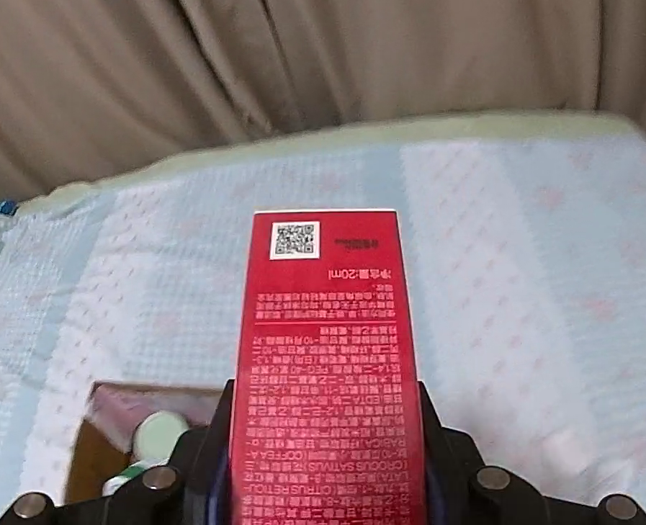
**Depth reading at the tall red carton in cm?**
9.0

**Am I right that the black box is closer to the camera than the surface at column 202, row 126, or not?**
can't see any black box

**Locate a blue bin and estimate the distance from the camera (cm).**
not in this picture

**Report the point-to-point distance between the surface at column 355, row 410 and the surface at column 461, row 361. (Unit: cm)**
42.1

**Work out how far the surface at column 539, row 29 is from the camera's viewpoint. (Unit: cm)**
64.2

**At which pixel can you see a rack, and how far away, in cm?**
rack not visible

